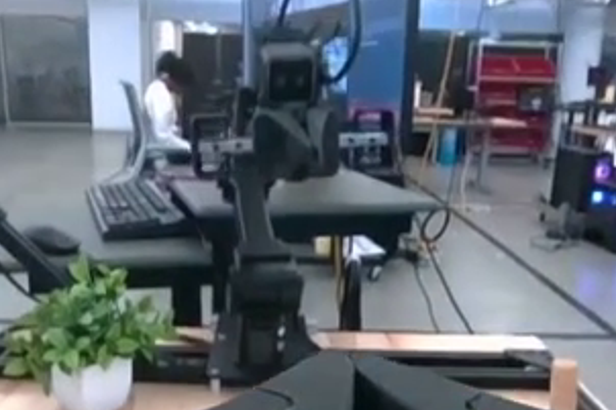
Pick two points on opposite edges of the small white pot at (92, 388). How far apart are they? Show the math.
Physical span ≈ 8.3 cm
Edges: (52, 397), (131, 385)
Span in the image = √((131 − 52)² + (397 − 385)²) = 80 px
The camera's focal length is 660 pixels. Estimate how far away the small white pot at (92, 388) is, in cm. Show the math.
Depth = focal length × physical span / span in the image = 660 × 8.3 / 80 = 68.5 cm
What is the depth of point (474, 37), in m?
5.087
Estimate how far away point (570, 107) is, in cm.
510.4
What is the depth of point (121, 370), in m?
0.722
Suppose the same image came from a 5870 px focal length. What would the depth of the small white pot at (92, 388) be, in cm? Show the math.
Depth = focal length × physical span / span in the image = 5870 × 8.3 / 80 = 609.0 cm
